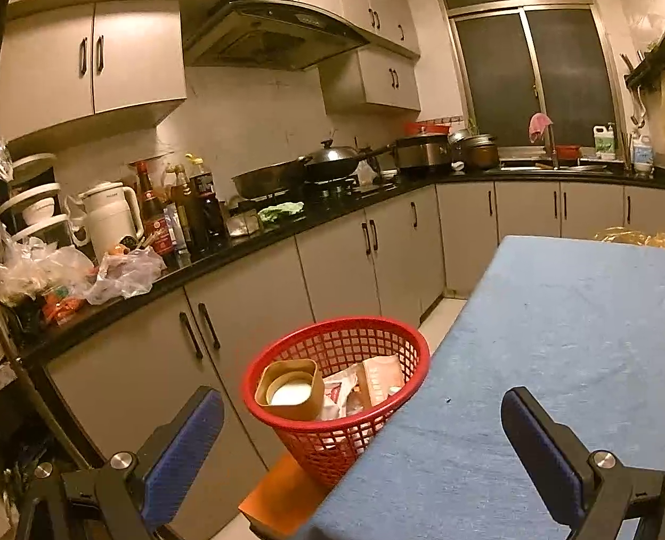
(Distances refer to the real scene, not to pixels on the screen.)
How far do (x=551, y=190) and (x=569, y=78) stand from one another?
3.331 ft

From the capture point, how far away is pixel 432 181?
1.744 m

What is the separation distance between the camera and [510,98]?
1.827 meters

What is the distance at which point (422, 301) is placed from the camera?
69.19 inches

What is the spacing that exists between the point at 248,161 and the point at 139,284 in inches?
38.91

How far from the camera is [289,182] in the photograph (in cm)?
121.1

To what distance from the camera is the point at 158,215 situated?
2.668 ft

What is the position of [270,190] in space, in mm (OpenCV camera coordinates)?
(-232, -296, 1188)

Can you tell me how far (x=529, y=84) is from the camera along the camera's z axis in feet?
5.583

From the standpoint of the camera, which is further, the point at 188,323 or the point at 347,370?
the point at 188,323

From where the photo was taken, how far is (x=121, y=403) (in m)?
0.587

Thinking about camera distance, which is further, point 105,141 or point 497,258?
point 105,141

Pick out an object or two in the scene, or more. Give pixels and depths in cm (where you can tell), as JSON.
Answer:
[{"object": "white kettle", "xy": [107, 219], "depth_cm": 76.0}, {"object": "red mesh basket", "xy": [398, 344]}, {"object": "tan paper cup", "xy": [289, 390], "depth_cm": 34.1}, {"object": "black counter", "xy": [238, 254], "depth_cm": 83.5}]

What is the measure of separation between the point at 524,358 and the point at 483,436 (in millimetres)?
114

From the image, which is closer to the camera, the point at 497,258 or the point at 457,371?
the point at 457,371

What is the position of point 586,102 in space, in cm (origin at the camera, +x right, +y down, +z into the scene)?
(165.9, -118.9, 148.9)

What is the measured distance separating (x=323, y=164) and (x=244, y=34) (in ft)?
2.300

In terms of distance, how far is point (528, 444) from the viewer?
7.5 cm
